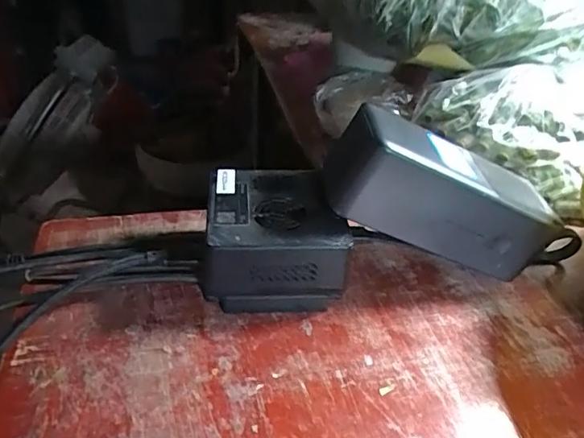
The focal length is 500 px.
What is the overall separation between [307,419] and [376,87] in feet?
1.015

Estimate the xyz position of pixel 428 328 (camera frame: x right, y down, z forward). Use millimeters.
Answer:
(76, 61, 276)

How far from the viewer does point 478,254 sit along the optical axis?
0.284 meters

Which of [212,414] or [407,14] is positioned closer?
[212,414]

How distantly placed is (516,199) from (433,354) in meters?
0.095

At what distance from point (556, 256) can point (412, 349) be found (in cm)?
13.6

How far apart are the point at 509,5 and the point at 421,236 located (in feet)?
0.633

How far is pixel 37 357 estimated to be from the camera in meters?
0.245

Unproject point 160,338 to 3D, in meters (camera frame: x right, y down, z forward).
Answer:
(-0.069, 0.063, 0.259)

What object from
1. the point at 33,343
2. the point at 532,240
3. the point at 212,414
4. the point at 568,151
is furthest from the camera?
the point at 568,151

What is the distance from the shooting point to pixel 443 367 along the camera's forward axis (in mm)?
256

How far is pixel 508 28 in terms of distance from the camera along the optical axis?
35.3 cm

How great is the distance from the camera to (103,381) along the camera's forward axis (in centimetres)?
23.6

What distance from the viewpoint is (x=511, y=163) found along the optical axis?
35.4 centimetres

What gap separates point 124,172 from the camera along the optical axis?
1414 millimetres

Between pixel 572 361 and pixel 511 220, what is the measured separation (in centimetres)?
8.0

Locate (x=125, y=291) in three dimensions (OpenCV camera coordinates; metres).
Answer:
(-0.095, 0.041, 0.283)

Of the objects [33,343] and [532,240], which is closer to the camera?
[33,343]

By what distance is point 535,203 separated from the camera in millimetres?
279

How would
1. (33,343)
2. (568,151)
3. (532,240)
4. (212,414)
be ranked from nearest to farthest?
1. (212,414)
2. (33,343)
3. (532,240)
4. (568,151)

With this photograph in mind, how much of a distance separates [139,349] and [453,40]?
302 millimetres

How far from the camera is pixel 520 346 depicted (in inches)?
10.59
